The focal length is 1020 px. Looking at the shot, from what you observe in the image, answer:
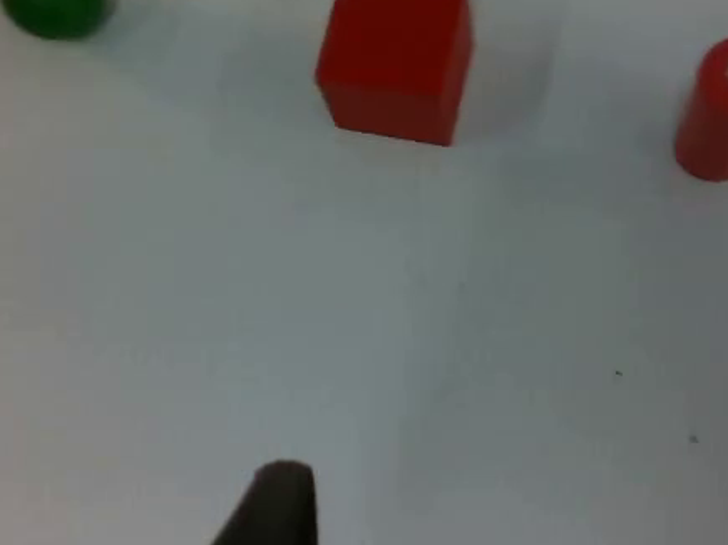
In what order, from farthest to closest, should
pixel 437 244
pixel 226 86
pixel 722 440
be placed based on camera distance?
pixel 226 86, pixel 437 244, pixel 722 440

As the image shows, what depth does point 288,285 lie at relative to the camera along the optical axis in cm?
40.5

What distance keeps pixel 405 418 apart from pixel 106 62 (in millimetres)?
208

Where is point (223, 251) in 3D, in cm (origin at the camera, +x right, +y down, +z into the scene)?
(-5.7, -0.9, 41.4)

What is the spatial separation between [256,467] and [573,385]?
4.79 inches

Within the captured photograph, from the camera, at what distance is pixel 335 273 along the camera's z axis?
15.91 inches

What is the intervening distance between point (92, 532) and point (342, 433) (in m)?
0.10

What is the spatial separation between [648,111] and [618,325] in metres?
0.09

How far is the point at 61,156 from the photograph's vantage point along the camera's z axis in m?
0.44

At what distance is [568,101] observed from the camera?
41.2 centimetres

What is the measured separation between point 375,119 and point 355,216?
0.130 ft

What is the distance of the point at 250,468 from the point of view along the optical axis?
0.39m

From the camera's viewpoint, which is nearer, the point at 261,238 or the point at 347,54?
the point at 347,54

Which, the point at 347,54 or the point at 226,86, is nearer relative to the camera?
the point at 347,54

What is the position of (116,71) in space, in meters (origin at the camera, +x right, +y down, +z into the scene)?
(-0.109, -0.089, 0.448)

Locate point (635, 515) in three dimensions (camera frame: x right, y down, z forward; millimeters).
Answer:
(95, 85, 360)

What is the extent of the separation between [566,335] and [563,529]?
0.07 meters

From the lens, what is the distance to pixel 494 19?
16.88 inches

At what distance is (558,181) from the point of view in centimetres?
40.2

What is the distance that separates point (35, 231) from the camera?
1.409ft

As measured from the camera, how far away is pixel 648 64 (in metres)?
0.41

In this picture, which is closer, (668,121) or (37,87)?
(668,121)

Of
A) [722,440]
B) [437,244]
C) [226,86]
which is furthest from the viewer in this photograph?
[226,86]
